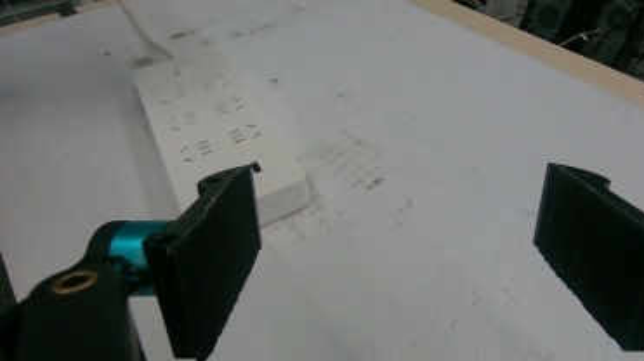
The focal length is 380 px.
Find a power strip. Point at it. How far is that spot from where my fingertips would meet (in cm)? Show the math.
Where the fingertips would meet: at (397, 229), depth ≈ 11.2 cm
Power strip: at (221, 131), depth ≈ 29.9 cm
Forward = object depth − fingertip depth = 29.9 − 11.2 = 18.7 cm
Right of the fingertips ≈ -12.5 cm
Down from the fingertips ≈ -6.7 cm
Straight-line distance = √(forward² + right² + down²) = √(18.7² + (-12.5)² + (-6.7)²) = 23.5 cm
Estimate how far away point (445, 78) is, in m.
0.396
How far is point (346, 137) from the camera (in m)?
0.336
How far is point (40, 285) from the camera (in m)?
0.065
